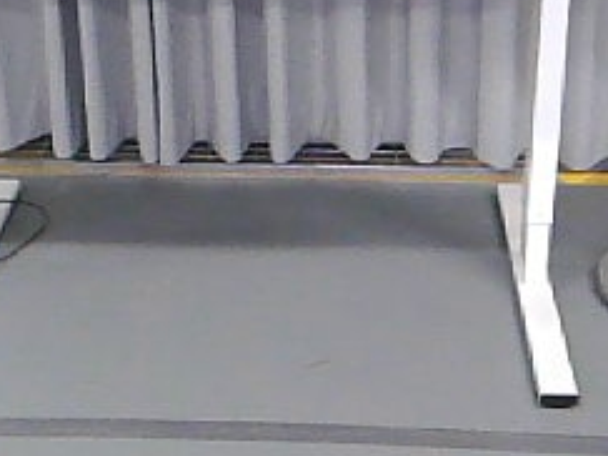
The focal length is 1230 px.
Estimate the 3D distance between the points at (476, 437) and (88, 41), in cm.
113.5
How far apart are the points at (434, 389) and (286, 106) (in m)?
0.76
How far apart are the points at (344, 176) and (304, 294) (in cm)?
43.7
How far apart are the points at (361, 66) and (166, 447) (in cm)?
94.6
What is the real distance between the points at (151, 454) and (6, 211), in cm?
77.8
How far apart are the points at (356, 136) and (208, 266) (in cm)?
45.5
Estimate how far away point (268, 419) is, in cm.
198.4
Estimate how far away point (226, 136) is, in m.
2.61
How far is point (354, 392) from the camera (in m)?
1.99
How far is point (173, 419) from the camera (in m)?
1.95
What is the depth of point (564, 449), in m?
1.90
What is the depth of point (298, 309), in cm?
221.9
